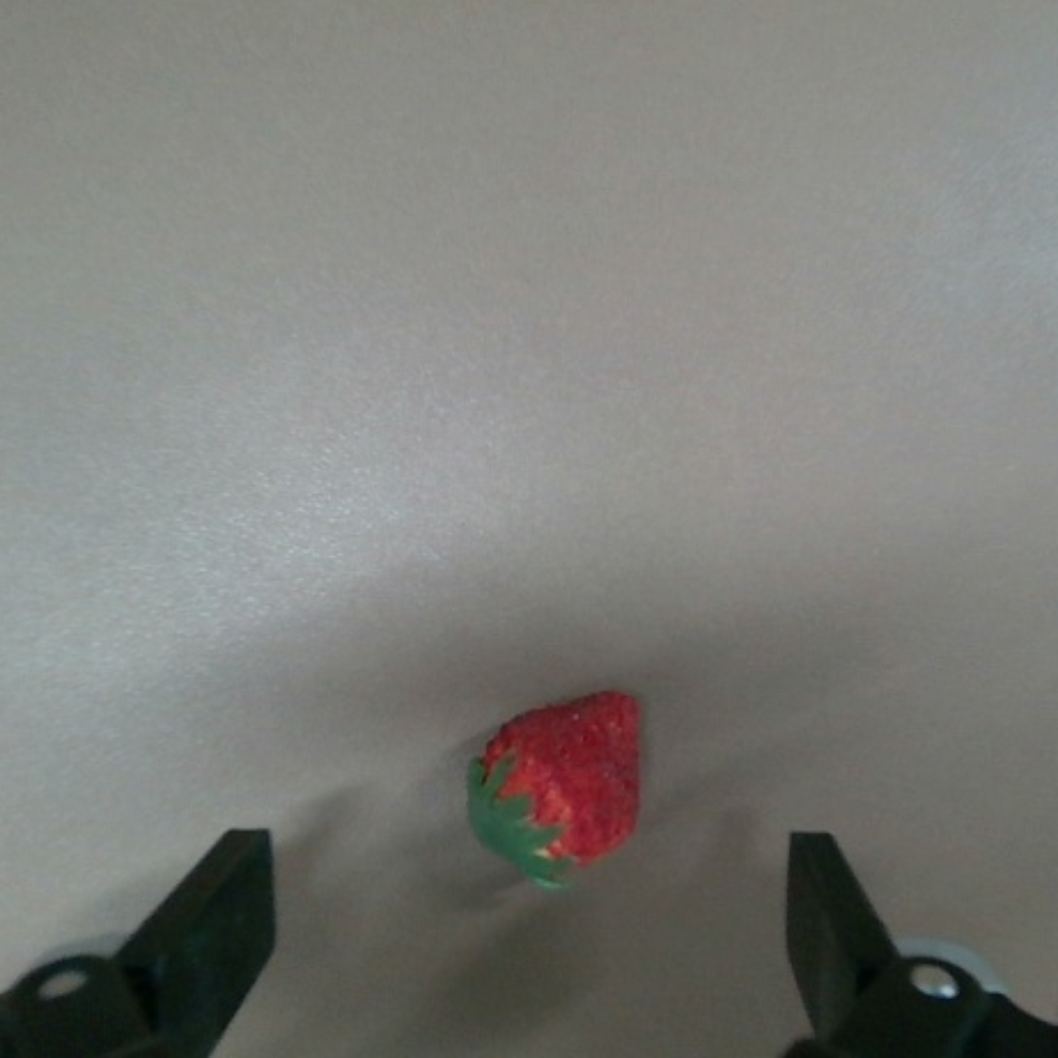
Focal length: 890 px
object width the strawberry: 3.5 cm.
